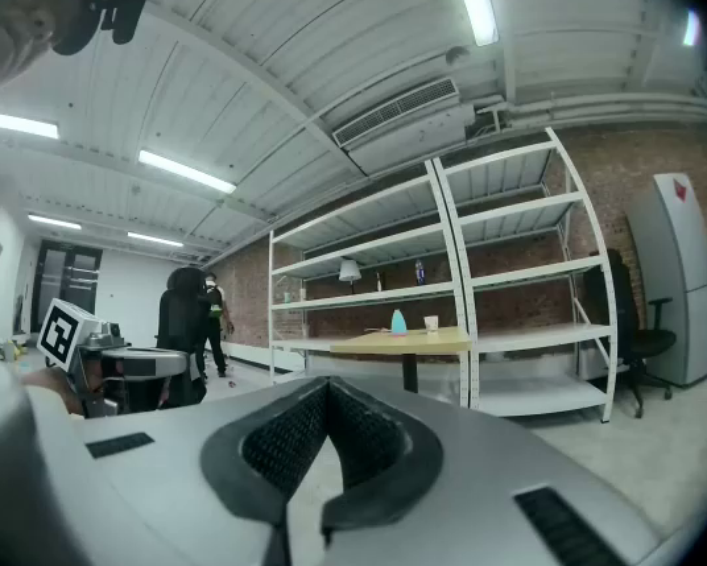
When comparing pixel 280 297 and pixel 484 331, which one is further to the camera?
pixel 280 297

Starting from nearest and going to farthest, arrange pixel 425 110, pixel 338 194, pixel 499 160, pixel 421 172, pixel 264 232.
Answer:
pixel 499 160 < pixel 425 110 < pixel 421 172 < pixel 338 194 < pixel 264 232

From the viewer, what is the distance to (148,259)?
3.775 m

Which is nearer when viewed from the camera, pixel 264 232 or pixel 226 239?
pixel 264 232

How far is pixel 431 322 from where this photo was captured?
101.5cm

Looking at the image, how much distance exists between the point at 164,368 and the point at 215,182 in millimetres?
2640

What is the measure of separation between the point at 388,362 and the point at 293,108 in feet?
8.859

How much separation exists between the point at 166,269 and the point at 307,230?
17.054 ft

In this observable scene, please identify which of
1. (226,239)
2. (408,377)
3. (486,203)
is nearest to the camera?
(408,377)

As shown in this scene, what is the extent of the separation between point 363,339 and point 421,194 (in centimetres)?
137.1

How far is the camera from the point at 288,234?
2.214 metres

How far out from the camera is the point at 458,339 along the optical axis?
28.84 inches

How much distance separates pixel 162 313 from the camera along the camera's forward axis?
771 mm

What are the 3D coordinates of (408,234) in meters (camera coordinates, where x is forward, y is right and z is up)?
(1.461, 0.414, 0.363)

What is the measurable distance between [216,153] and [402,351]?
2858mm

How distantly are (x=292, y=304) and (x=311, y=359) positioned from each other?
1074 millimetres

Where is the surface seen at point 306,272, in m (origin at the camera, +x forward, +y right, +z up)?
(2.376, -0.570, 0.128)

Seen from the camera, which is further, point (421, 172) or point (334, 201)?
point (334, 201)

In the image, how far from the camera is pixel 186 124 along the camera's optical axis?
133.4 cm

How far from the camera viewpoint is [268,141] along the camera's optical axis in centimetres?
190.4

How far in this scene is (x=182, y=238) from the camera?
3.520 metres

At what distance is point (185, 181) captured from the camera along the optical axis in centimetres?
214.7

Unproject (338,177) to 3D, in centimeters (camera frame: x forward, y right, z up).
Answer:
(274.7, -20.2, 157.3)
